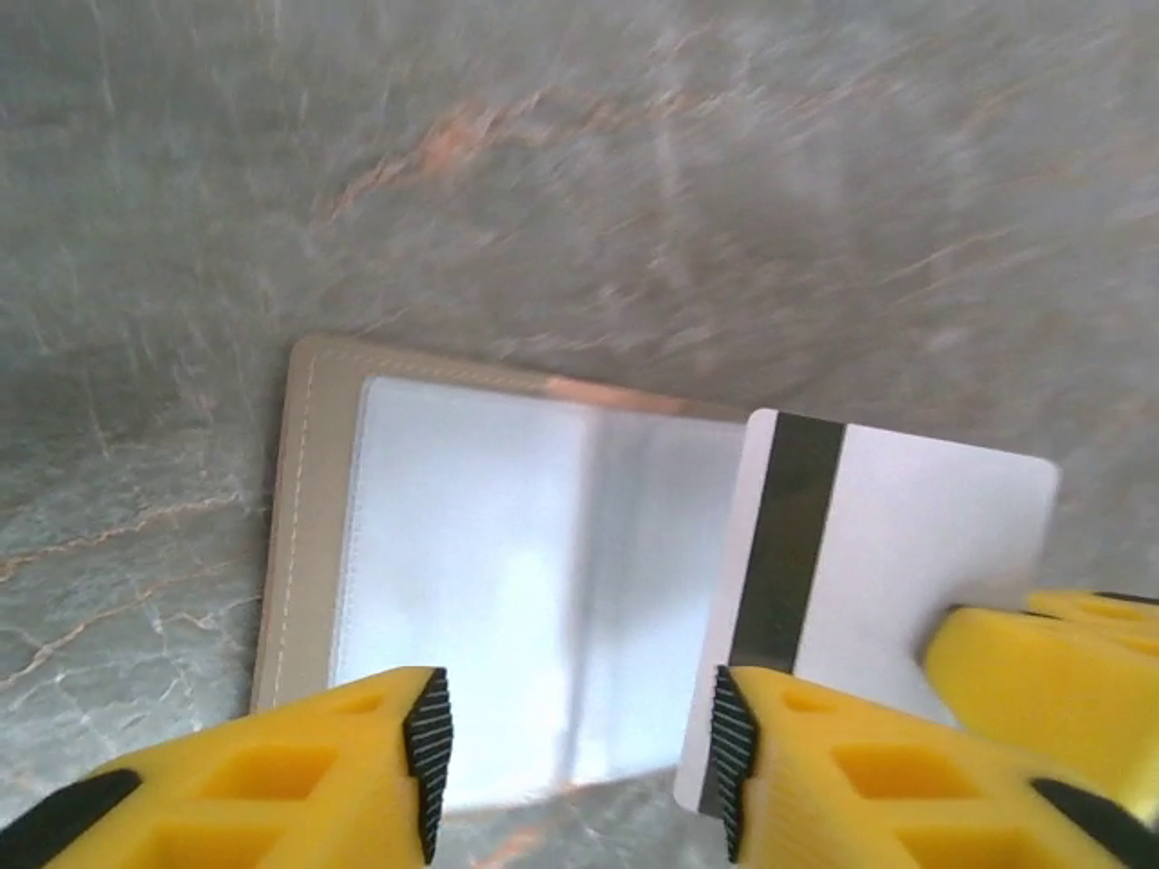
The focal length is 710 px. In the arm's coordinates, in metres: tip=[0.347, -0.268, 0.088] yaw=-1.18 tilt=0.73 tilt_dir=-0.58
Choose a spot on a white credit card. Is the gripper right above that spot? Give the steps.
White credit card: pixel (862, 529)
Going straight down, the gripper lands at: (389, 586)
Offset right in the image ≈ 0.066 m
Offset up in the image ≈ 0.014 m
Image right, in the arm's axes = (cos(yaw), sin(yaw)) = (cos(-1.18), sin(-1.18)) = (0.381, -0.925)
Image up, in the arm's axes = (-sin(yaw), cos(yaw)) = (0.925, 0.381)
Move = offset right * image right + offset up * image up = 0.066 * (0.381, -0.925) + 0.014 * (0.925, 0.381) = (0.038, -0.056) m
Target = tip + move = (0.347, -0.268) + (0.038, -0.056) = (0.385, -0.324) m
Length of the move = sqrt(0.038^2 + (-0.056)^2) = 0.068 m
Lined up (within 0.02 m)? 0.068 >= 0.02, so no
